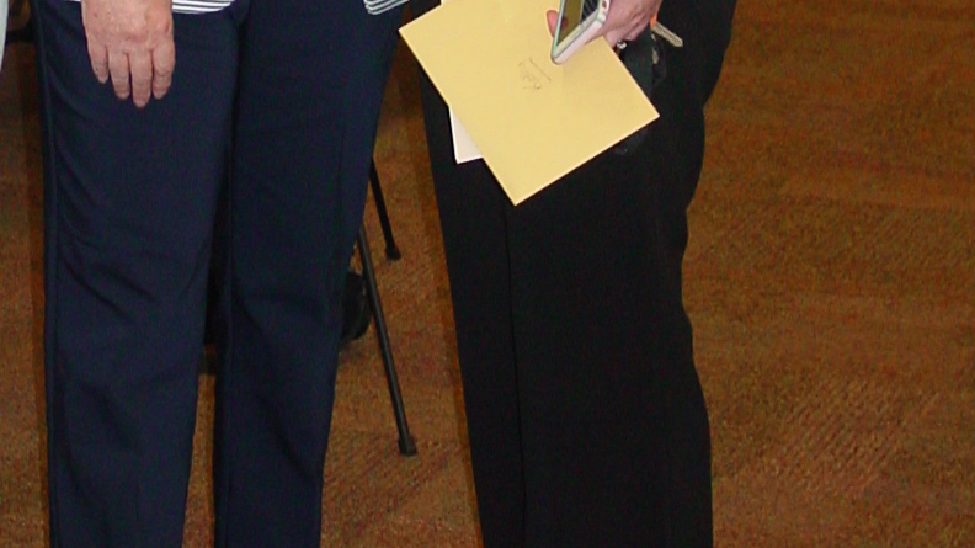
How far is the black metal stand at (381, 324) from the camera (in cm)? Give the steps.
Endpoints: (372, 160), (414, 456)
Physical span ~ 39.3 cm
Apparent span = sqrt((414 - 372)**2 + (456 - 160)**2) = 299 px
Focal length ~ 2490 px
Depth = focal length * physical span / apparent span = 2490 * 39.3 / 299 = 327.3 cm
